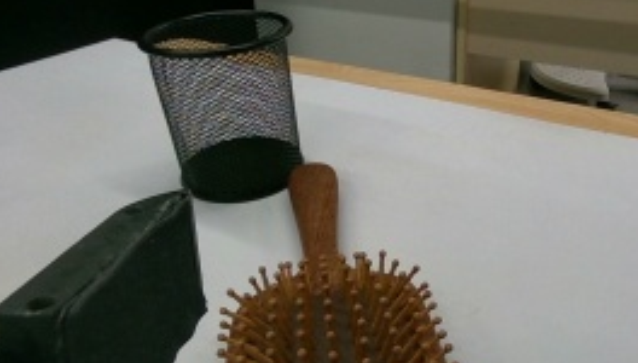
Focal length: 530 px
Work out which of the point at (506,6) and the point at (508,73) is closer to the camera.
the point at (506,6)
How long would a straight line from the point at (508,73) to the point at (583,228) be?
roughly 71.1 inches
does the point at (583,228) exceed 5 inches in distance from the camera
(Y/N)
Y
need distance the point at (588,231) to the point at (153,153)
roughly 12.1 inches
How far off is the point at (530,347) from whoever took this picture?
roughly 8.4 inches
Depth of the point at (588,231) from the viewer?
roughly 10.9 inches
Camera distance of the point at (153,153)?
roughly 16.2 inches
